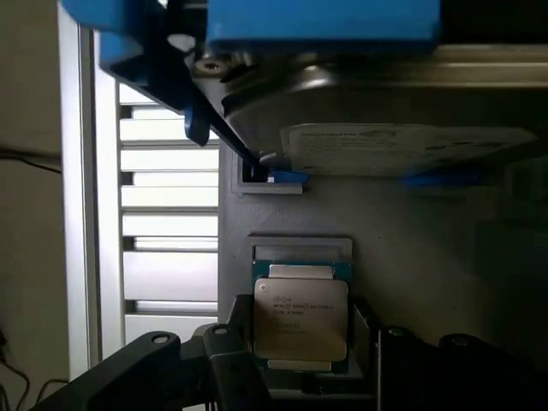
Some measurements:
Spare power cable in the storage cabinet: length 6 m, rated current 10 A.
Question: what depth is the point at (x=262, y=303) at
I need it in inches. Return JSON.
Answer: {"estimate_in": 5.6}

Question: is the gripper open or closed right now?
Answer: Partly open, fingers around the chip

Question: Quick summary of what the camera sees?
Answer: A wrist-camera view of black gripper fingers at a square metal-topped chip on a dark surface, with a metal drive with blue parts above and white slats on the left.

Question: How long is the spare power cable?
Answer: The spare power cable is 6 m long.

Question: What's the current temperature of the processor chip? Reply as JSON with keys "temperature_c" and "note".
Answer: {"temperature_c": null, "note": "can't tell temperature from a photo"}

